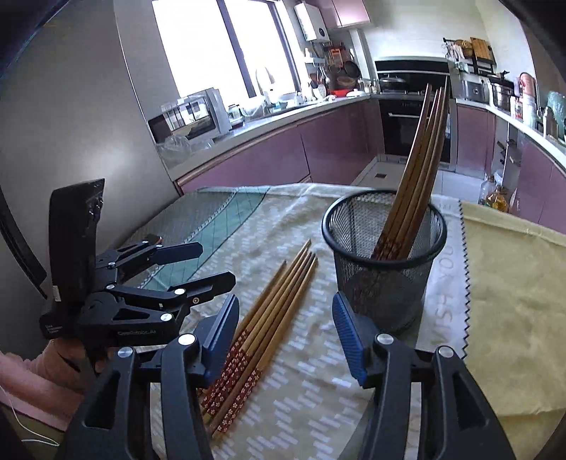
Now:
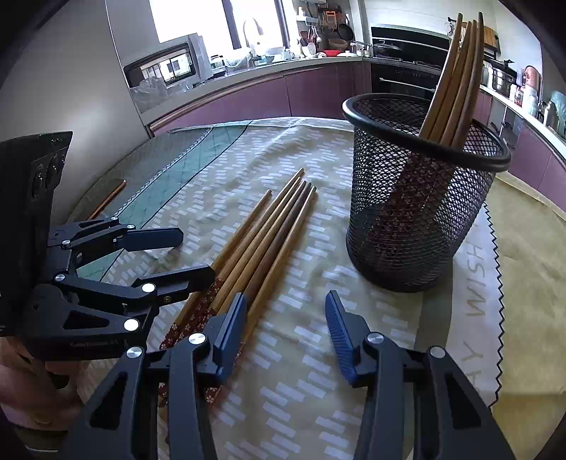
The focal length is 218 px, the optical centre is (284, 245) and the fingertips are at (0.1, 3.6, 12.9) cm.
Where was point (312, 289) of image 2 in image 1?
[311, 336]
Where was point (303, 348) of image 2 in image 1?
[302, 376]
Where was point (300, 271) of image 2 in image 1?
[303, 324]
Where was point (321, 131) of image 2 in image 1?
[326, 200]
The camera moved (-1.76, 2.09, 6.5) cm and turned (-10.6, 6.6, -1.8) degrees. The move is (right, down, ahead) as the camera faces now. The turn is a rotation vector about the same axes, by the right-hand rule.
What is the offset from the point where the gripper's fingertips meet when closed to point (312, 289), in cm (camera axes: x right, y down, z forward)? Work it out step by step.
In image 1: (311, 336)
Lens distortion: small
Without the rotation = (311, 336) rotated by (10.6, -6.6, 1.8) degrees = (283, 291)
Disparity in x = 283 - 312 = -29 px
Pixels from centre = 283 - 284 = -1 px
Depth = (focal length · move right - pixels from centre · move ahead) / disparity = (218 · (-1.76) - (-1) · 6.5) / (-29) = (-383.68 - (-6.5)) / (-29) = -377.18 / (-29) = 13.0 cm
Right of the camera = (x - centre x) · depth / focal length = (312 - 284) · 13.0 / 218 = 1.7 cm
Down from the camera = (y - centre y) · depth / focal length = (289 - 245) · 13.0 / 218 = 2.6 cm
From the fingertips = (right, down, depth) - fingertips = (1.7, 2.6, 13.0) - (0.1, 3.6, 12.9) = (1.6, -1.0, 0.1) cm
Would the fingertips close on that exact spot? yes
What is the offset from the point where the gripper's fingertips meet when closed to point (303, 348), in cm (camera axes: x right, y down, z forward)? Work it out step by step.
In image 1: (302, 376)
Lens distortion: large, but it mostly cancels out here
Without the rotation = (302, 376) rotated by (10.6, -6.6, 1.8) degrees = (273, 326)
Disparity in x = 273 - 303 = -30 px
Pixels from centre = 273 - 284 = -11 px
Depth = (focal length · move right - pixels from centre · move ahead) / disparity = (218 · (-1.76) - (-11) · 6.5) / (-30) = (-383.68 - (-71.5)) / (-30) = -312.18 / (-30) = 10.4 cm
Right of the camera ≈ 1.0 cm
Down from the camera ≈ 5.4 cm
From the fingertips = (right, down, depth) - fingertips = (1.0, 5.4, 10.4) - (0.1, 3.6, 12.9) = (0.9, 1.8, -2.5) cm
Would the fingertips close on that exact spot? maybe
